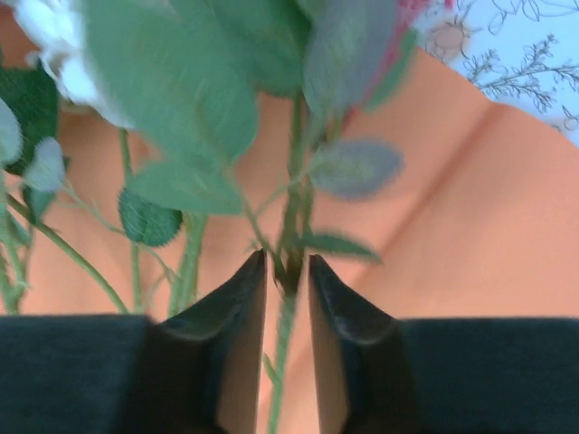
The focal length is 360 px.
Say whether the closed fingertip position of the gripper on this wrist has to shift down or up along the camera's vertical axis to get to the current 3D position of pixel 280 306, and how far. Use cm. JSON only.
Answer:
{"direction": "down", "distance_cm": 2.5}

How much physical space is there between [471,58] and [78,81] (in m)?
0.18

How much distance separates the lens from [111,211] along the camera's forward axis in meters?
0.19

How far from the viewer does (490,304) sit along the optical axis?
0.18 meters

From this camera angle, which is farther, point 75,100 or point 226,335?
point 75,100

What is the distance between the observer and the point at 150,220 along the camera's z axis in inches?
5.91

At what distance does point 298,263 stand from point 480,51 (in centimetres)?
13.4

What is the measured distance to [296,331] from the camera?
0.19 m

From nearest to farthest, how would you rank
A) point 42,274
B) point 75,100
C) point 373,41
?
1. point 373,41
2. point 75,100
3. point 42,274

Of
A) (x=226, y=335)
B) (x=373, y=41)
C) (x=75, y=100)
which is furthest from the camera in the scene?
(x=75, y=100)

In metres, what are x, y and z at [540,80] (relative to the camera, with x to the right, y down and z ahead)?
(0.119, -0.064, 0.168)

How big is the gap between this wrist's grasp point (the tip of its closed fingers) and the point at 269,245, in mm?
31

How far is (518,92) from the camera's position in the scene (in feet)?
0.55

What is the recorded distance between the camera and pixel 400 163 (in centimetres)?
17.6

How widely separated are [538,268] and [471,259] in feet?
0.11

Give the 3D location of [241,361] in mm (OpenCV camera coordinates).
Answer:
(-12, 34, 82)

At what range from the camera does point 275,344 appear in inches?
7.51

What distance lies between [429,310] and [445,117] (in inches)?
3.86

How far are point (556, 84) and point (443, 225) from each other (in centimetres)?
8.4

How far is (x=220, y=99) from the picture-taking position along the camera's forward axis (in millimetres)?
131

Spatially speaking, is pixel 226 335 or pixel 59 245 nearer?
pixel 226 335

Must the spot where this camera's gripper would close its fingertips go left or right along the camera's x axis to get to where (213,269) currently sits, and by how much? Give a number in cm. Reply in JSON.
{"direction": "left", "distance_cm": 4.0}

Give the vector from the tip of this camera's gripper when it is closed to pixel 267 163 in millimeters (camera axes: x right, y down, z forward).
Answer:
(-11, -46, 33)

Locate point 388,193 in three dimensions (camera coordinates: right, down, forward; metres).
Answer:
(0.049, -0.011, 0.178)

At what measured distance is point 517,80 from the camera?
169 mm

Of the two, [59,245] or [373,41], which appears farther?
[59,245]
